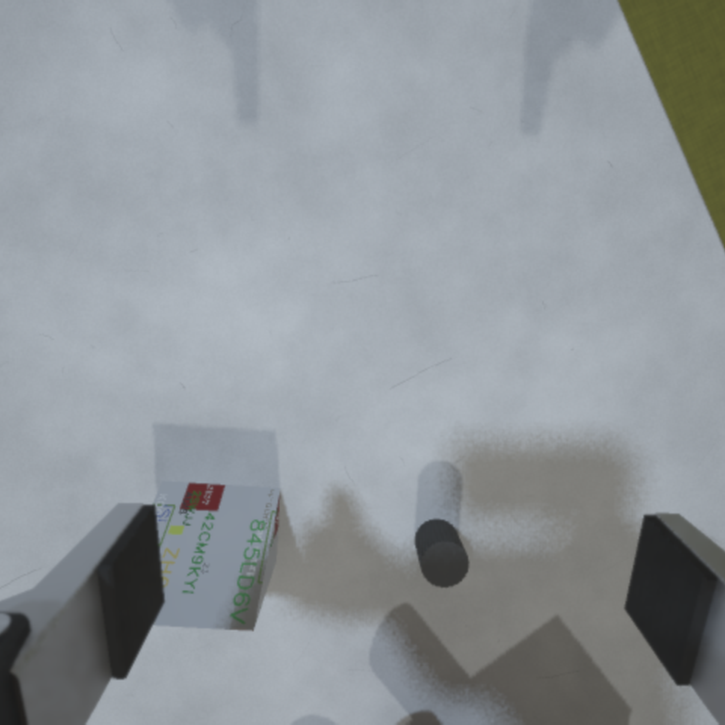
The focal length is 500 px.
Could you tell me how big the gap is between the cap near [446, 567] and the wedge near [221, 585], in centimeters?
Roughly 5.7 centimeters.

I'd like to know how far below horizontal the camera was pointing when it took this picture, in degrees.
Roughly 84 deg.

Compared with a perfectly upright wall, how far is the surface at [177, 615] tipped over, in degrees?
Roughly 34 deg.

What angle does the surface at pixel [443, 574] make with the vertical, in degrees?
Roughly 90 deg.

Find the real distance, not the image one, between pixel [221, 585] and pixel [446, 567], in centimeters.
Roughly 8.3 centimeters.

